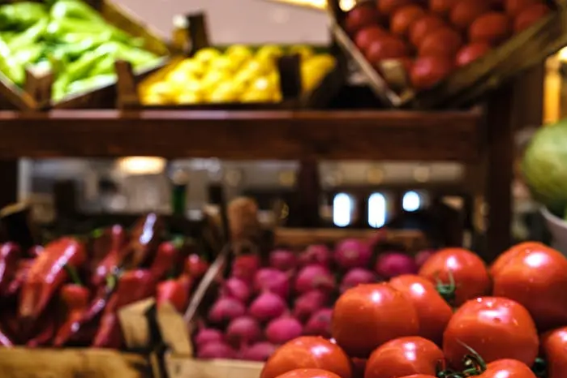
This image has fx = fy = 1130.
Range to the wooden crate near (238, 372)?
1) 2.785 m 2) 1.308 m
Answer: 2) 1.308 m
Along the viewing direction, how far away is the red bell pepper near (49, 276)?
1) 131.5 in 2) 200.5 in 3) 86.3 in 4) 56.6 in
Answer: 4) 56.6 in
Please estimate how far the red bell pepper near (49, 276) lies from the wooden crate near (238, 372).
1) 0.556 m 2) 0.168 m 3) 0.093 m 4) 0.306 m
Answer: 4) 0.306 m
